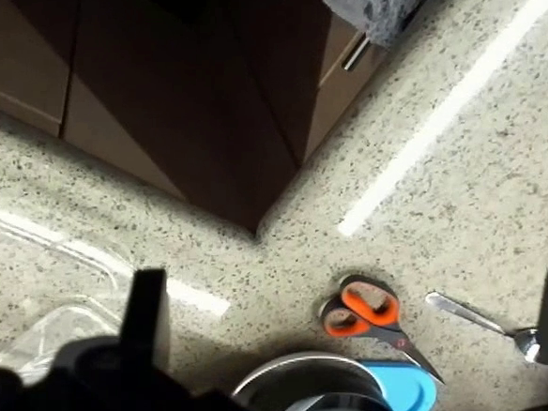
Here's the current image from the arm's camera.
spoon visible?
yes
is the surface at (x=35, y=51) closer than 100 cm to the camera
yes
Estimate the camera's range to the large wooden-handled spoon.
I can't tell, because I don't see any large wooden-handled spoon.
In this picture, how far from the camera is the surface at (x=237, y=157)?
83.2 cm.
